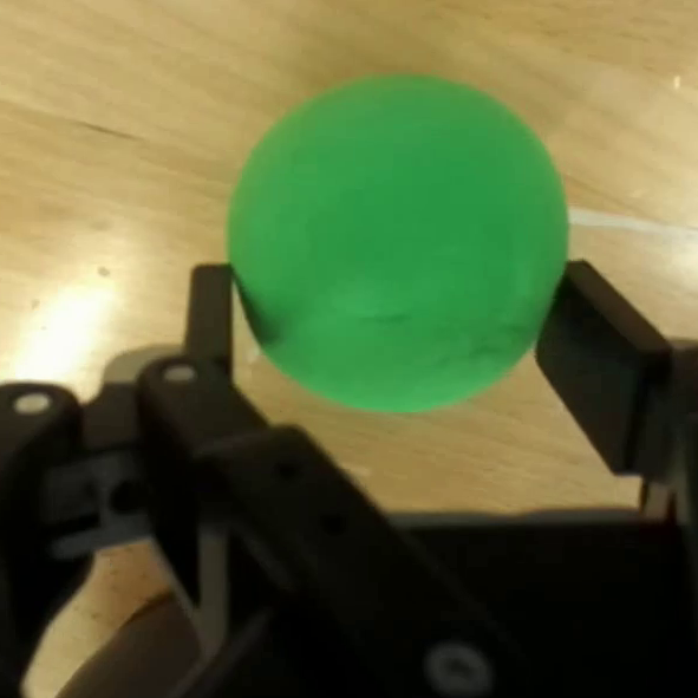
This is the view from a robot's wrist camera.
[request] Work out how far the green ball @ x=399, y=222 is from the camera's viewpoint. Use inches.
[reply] 5.4 in
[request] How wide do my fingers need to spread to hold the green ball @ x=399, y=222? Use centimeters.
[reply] 5.8 cm
